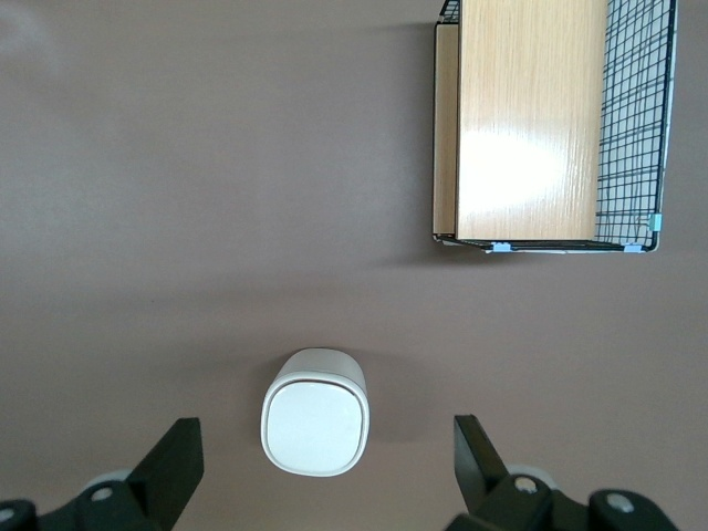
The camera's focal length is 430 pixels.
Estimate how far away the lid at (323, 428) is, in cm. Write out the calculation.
True span ≈ 12.9 cm
Edge pixels: (262, 423), (366, 432)
Span in pixels = √((366 - 262)² + (432 - 423)²) = 104 px
Distance from the camera = focal length · true span / span in pixels = 430 · 12.9 / 104 = 53.3 cm
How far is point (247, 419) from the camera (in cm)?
66.6
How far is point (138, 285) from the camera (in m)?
0.642
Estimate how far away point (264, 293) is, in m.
0.646
